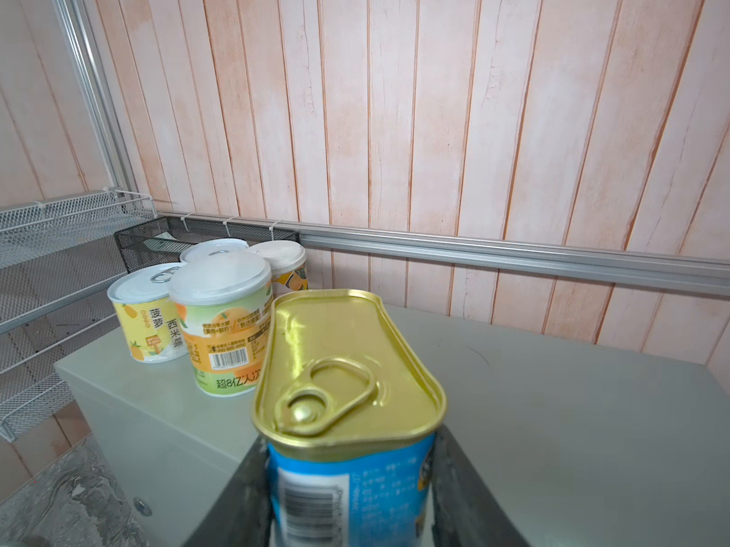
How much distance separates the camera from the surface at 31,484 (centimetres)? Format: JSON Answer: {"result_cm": 52.5}
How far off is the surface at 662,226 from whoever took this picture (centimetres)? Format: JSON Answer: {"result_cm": 38.9}
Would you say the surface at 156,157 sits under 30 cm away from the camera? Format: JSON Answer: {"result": false}
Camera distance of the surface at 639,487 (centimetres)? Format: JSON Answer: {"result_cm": 18.3}
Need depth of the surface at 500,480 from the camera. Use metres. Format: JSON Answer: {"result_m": 0.185}
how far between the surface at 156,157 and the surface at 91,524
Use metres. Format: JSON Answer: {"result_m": 0.627}
